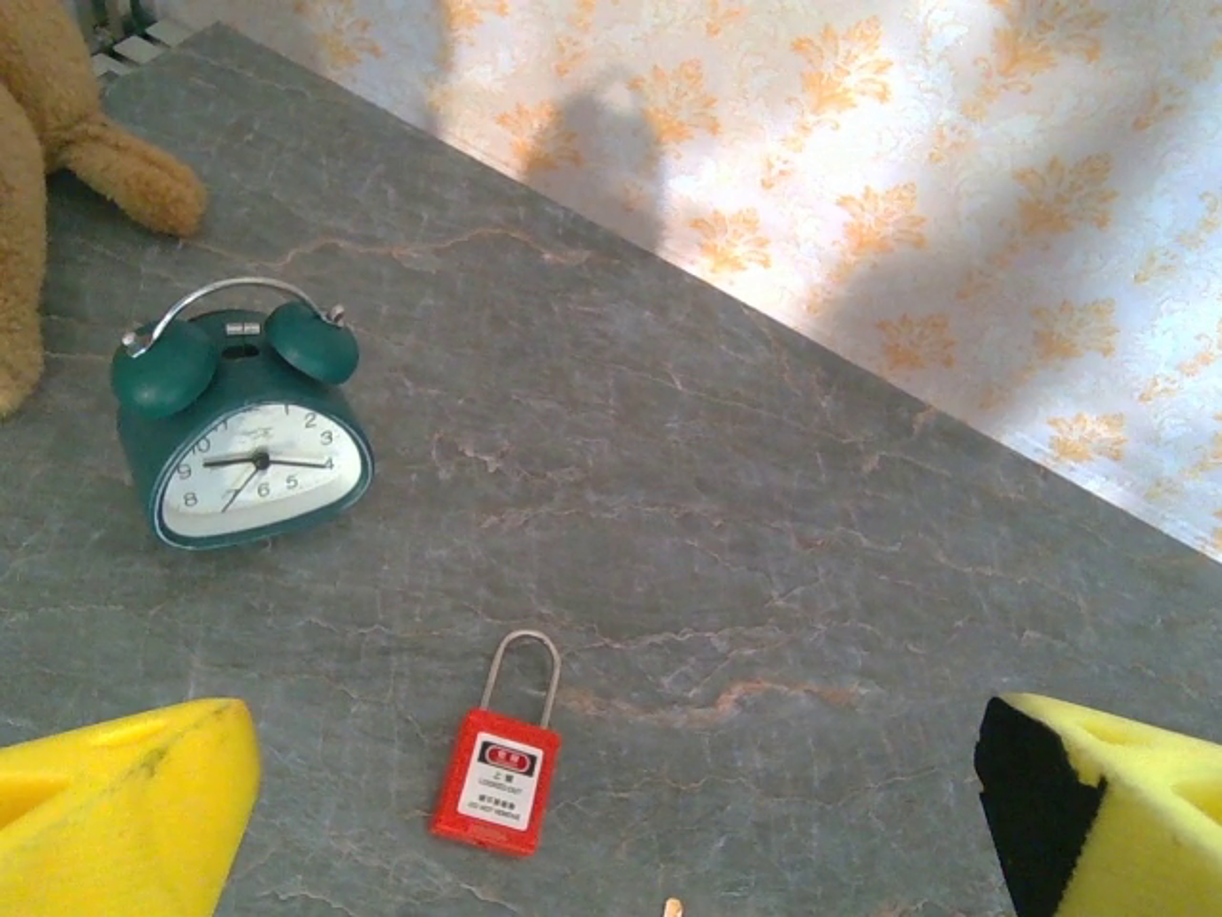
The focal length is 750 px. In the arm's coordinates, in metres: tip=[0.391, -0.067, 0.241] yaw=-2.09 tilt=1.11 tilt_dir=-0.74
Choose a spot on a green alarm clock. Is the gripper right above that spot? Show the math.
Green alarm clock: pixel (237, 438)
Where the gripper would land: (366, 896)
Offset right in the picture ≈ -0.080 m
Offset up in the picture ≈ 0.142 m
Picture right, in the arm's axes = (cos(yaw), sin(yaw)) = (cos(-2.09), sin(-2.09)) = (-0.496, -0.868)
Picture up, in the arm's axes = (-sin(yaw), cos(yaw)) = (0.868, -0.496)
Move = offset right · picture right + offset up · picture up = -0.080 · (-0.496, -0.868) + 0.142 · (0.868, -0.496) = (0.163, -0.001) m
Goal = tip + move = (0.391, -0.067) + (0.163, -0.001) = (0.554, -0.068) m
Distance to move = √(0.163² + (-0.001)²) = 0.163 m
Lined up (within 0.02 m)? 0.163 ≥ 0.02, so no
